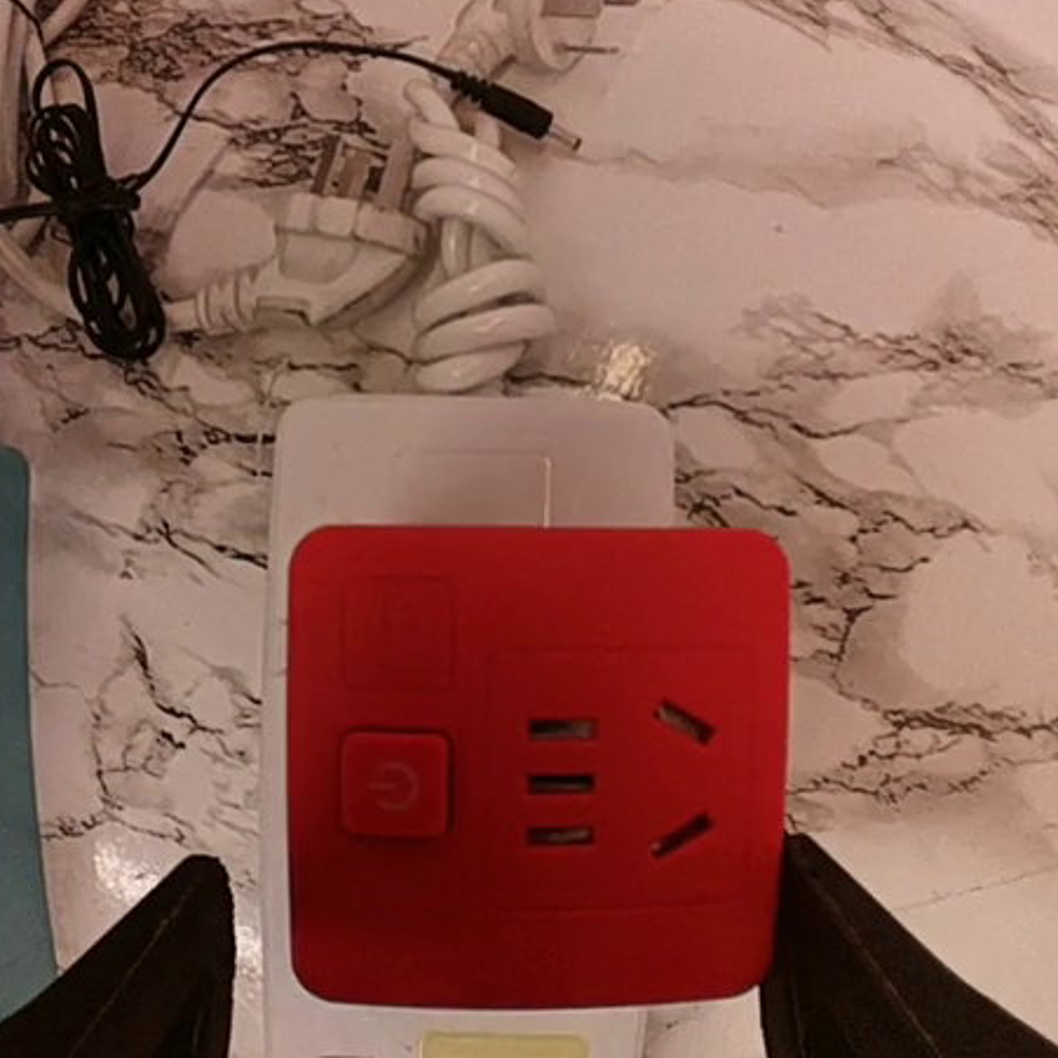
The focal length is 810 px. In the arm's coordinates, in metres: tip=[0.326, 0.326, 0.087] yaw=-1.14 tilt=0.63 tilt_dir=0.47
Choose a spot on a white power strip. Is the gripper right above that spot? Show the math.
White power strip: pixel (432, 460)
Going straight down, the gripper lands at: (487, 898)
Gap right in the image ≈ -0.010 m
Gap up in the image ≈ 0.066 m
Image right, in the arm's axes = (cos(yaw), sin(yaw)) = (cos(-1.14), sin(-1.14)) = (0.418, -0.909)
Image up, in the arm's axes = (-sin(yaw), cos(yaw)) = (0.909, 0.418)
Move = gap right × image right + gap up × image up = -0.010 × (0.418, -0.909) + 0.066 × (0.909, 0.418) = (0.056, 0.037) m
Target = tip + move = (0.326, 0.326) + (0.056, 0.037) = (0.382, 0.363) m
Length of the move = √(0.056² + 0.037²) = 0.067 m
Lined up (within 0.02 m)? 0.067 ≥ 0.02, so no
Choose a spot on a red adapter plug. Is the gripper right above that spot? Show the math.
Red adapter plug: pixel (540, 716)
Going straight down, the gripper lands at: (487, 898)
Gap right in the image ≈ 0.007 m
Gap up in the image ≈ 0.024 m
Image right, in the arm's axes = (cos(yaw), sin(yaw)) = (cos(-1.14), sin(-1.14)) = (0.418, -0.909)
Image up, in the arm's axes = (-sin(yaw), cos(yaw)) = (0.909, 0.418)
Move = gap right × image right + gap up × image up = 0.007 × (0.418, -0.909) + 0.024 × (0.909, 0.418) = (0.025, 0.004) m
Target = tip + move = (0.326, 0.326) + (0.025, 0.004) = (0.351, 0.330) m
Length of the move = √(0.025² + 0.004²) = 0.025 m
Lined up (within 0.02 m)? 0.025 ≥ 0.02, so no
